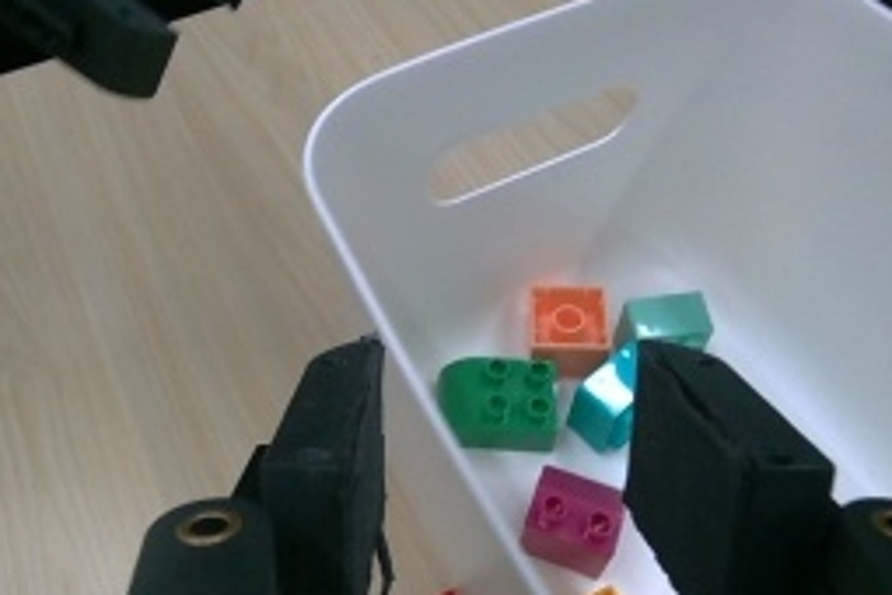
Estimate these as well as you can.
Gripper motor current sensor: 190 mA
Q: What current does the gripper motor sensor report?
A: The gripper motor current sensor reports 190 mA.
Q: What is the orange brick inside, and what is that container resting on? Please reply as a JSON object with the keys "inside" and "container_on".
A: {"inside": "white bin", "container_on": "wooden surface"}
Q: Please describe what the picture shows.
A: The picture shows dark gripper fingers at a white bin that holds several colourful toy bricks and stands on a light wood-grain surface.
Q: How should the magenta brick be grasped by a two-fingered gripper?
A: It should be gripped firmly by two opposite flat sides and lifted straight up.
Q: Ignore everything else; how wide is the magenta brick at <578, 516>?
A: 3.1 centimeters
